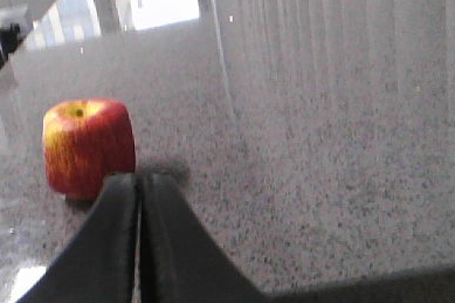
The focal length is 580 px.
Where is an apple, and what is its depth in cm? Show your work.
Location: (88, 136)
Opposite edges: (45, 153), (133, 144)
Size in the image = √((133 - 45)² + (153 - 144)²) = 88 px
Physical size ≈ 6.1 cm
Distance = focal length × physical size / size in the image = 580 × 6.1 / 88 = 40.2 cm
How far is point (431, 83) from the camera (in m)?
0.49
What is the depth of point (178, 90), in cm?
60.2
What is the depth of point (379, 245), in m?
0.31
